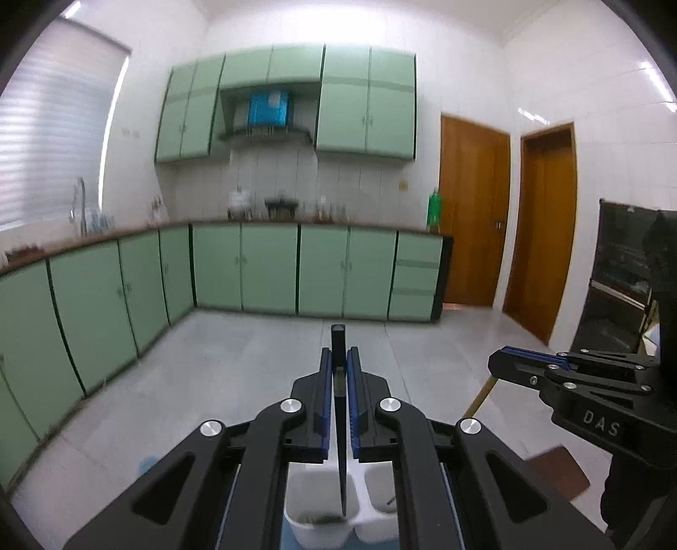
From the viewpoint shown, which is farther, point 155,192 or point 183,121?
point 155,192

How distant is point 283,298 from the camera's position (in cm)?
206.6

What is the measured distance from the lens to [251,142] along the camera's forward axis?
195.6 cm

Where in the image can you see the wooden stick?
(480,398)

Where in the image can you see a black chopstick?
(341, 444)

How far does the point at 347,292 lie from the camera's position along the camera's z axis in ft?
6.678

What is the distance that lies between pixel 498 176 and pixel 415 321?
182.4 centimetres

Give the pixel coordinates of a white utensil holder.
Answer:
[313,525]

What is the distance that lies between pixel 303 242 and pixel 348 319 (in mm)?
721

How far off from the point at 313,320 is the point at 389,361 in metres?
0.777

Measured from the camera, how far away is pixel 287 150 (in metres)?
2.196

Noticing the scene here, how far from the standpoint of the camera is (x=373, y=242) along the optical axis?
191.4 cm

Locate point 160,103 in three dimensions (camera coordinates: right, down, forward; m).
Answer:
(-1.704, -1.771, 1.562)

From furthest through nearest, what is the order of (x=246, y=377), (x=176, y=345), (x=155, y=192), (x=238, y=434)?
1. (x=155, y=192)
2. (x=176, y=345)
3. (x=246, y=377)
4. (x=238, y=434)

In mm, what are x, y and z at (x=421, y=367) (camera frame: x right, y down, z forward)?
(519, 502, 1516)

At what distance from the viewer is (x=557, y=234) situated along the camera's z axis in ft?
5.728

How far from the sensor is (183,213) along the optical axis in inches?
92.22

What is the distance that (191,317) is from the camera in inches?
75.77

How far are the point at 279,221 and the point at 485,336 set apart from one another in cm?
194.3

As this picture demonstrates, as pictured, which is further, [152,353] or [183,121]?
[183,121]
